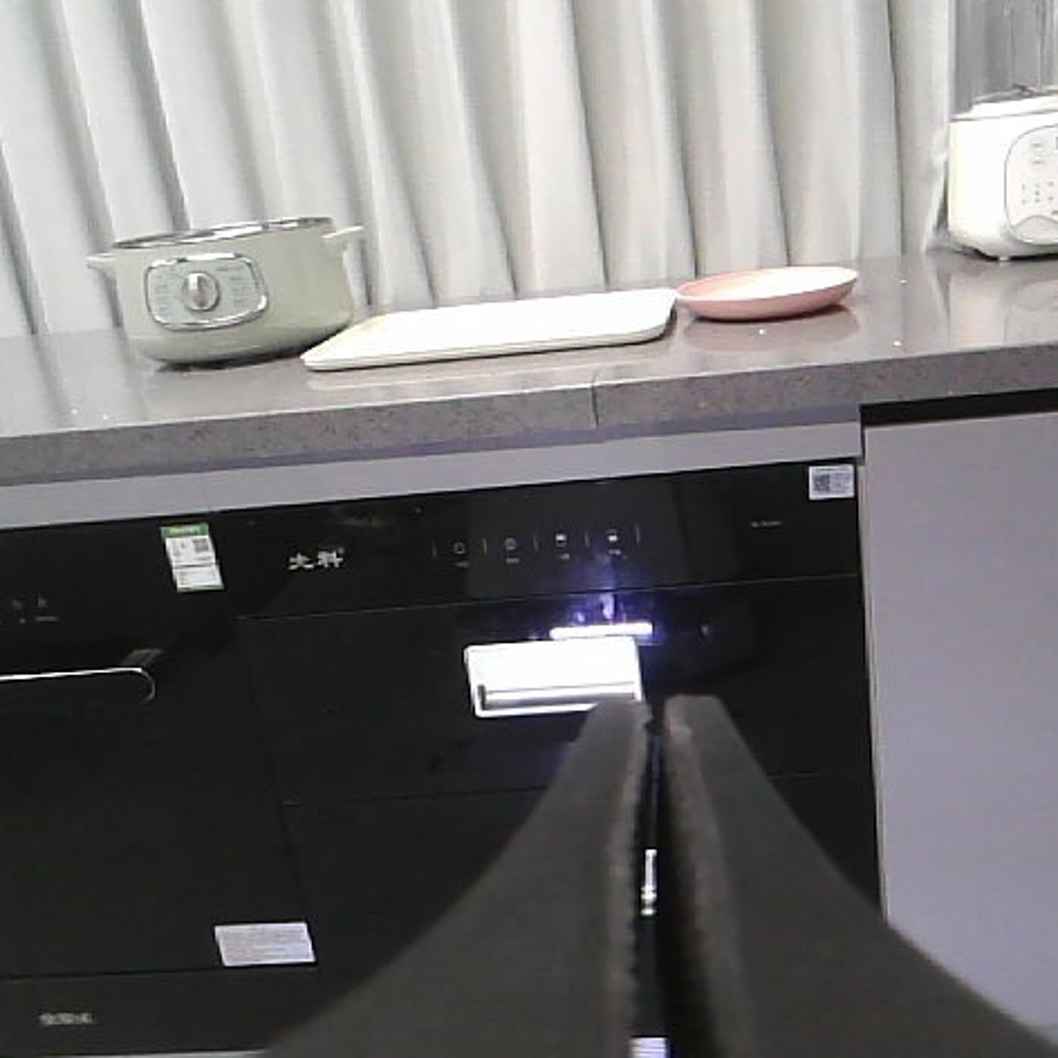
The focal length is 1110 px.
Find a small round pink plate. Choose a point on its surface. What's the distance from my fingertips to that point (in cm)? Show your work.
Where the fingertips would meet: at (657, 781), depth ≈ 12.0 cm
Small round pink plate: at (745, 303), depth ≈ 112.2 cm
Forward = object depth - fingertip depth = 112.2 - 12.0 = 100.2 cm
Right of the fingertips ≈ 8.9 cm
Down from the fingertips ≈ -23.3 cm
Total distance = √(forward² + right² + down²) = √(100.2² + 8.9² + (-23.3)²) = 103.3 cm
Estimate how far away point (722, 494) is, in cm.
99.0
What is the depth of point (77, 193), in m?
1.587
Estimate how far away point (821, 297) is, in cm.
113.1
